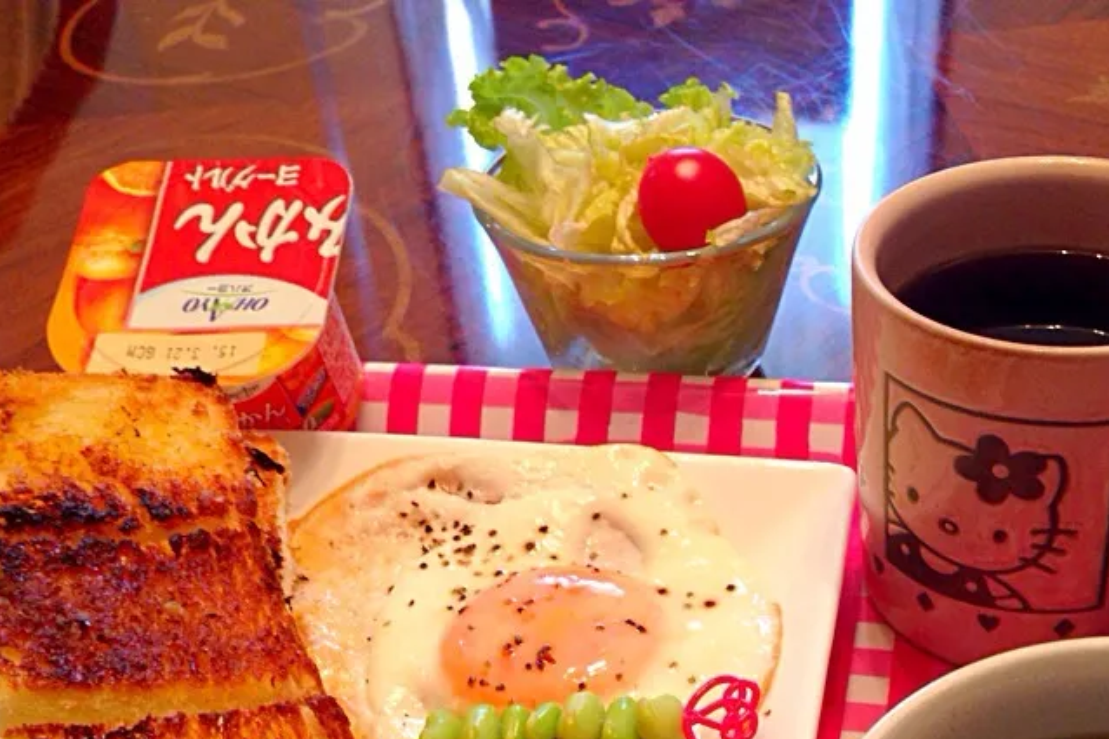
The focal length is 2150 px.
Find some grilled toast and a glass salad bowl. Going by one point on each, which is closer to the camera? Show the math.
Grilled toast: pixel (139, 717), depth ≈ 37.5 cm
Glass salad bowl: pixel (656, 298), depth ≈ 46.9 cm
Comparison: 37.5 < 46.9
Closer to the camera: grilled toast
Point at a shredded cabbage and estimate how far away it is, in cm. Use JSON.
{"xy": [610, 153], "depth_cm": 49.6}
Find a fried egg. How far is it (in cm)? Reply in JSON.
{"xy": [524, 597], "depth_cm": 44.1}
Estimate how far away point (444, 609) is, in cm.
44.3
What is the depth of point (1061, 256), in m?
0.387
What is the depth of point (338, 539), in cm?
45.2
